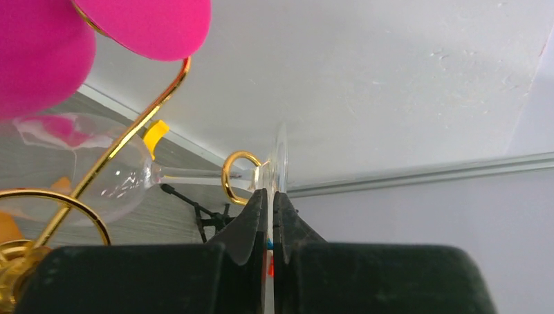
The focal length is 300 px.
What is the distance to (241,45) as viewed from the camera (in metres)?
0.380

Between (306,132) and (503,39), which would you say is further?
(306,132)

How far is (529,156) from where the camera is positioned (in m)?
0.656

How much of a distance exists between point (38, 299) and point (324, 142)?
608 millimetres

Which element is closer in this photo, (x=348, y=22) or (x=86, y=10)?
(x=86, y=10)

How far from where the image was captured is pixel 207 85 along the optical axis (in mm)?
456

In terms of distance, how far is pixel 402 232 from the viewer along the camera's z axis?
755mm

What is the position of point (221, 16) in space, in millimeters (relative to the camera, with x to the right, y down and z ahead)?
(-63, -160, 339)

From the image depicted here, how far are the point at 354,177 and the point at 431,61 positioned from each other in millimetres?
459

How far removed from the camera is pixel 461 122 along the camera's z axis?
536mm

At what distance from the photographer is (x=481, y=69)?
412 mm

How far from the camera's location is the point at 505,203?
0.670 metres

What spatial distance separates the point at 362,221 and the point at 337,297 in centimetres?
82.9

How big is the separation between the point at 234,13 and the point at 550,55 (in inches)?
15.88

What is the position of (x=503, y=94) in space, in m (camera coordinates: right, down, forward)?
(0.350, -0.096, 0.462)

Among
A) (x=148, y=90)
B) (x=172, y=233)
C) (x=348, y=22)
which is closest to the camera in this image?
(x=348, y=22)

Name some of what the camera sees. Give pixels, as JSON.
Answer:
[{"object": "wine glass", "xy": [115, 177]}, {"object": "pink glass", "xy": [146, 23]}]

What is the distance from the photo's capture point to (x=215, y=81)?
0.446 metres
